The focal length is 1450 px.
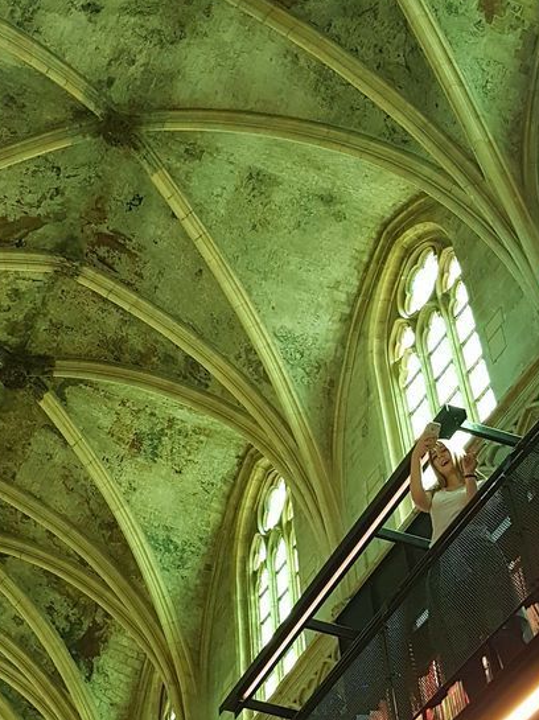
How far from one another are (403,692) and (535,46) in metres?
8.72

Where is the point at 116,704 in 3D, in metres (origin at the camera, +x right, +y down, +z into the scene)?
(-2.32, 5.23, 21.91)

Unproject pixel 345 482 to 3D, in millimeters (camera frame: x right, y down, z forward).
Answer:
(872, 1420, 16831)

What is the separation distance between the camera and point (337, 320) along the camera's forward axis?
17.8 meters

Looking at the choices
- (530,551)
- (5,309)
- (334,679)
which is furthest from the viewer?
(5,309)

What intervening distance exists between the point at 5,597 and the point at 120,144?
27.2 feet

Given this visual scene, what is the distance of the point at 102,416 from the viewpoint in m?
20.0

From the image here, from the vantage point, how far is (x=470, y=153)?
1501 cm

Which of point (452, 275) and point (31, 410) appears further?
point (31, 410)

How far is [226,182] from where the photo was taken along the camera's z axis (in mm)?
17676

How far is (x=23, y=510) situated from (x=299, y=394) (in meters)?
5.59

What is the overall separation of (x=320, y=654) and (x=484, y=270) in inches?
175

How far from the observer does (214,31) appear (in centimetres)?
1671

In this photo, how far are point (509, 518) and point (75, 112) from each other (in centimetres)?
1073

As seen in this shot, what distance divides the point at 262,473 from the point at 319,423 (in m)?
2.56

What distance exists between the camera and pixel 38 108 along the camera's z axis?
1719cm

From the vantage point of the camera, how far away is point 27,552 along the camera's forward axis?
2128 centimetres

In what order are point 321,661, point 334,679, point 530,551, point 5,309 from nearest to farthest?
1. point 530,551
2. point 334,679
3. point 321,661
4. point 5,309

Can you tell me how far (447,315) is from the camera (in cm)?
1595

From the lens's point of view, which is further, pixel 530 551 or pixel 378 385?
pixel 378 385

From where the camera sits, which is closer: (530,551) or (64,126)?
(530,551)

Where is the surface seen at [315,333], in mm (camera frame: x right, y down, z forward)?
(552, -322, 17805)

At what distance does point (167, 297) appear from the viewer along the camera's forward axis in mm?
18444
